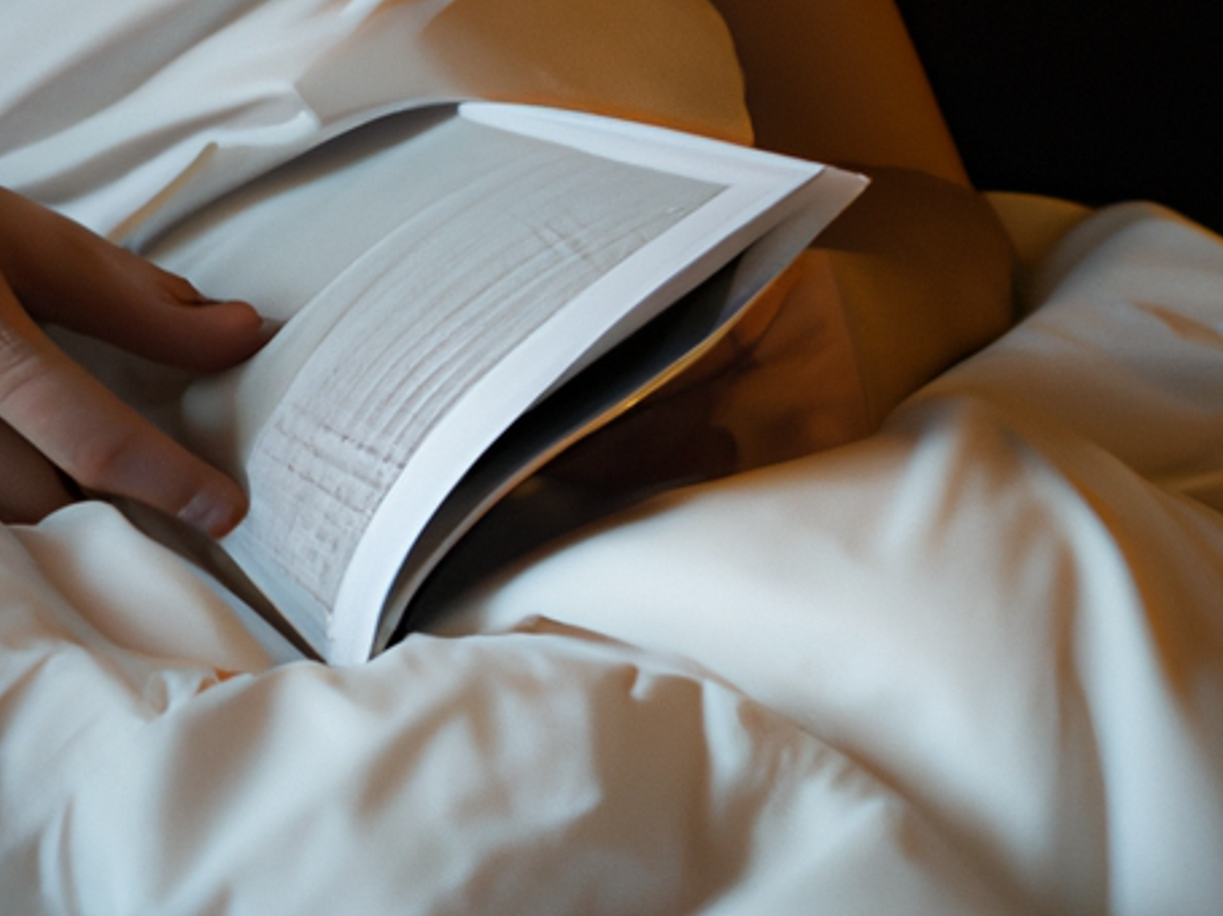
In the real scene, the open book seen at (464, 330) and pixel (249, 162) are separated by 15.7cm, point to point.
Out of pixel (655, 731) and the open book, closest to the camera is pixel (655, 731).
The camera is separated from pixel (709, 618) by 49.9cm.
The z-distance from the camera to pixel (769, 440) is 61.2cm.
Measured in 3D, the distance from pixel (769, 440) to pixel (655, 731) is 17.6cm.
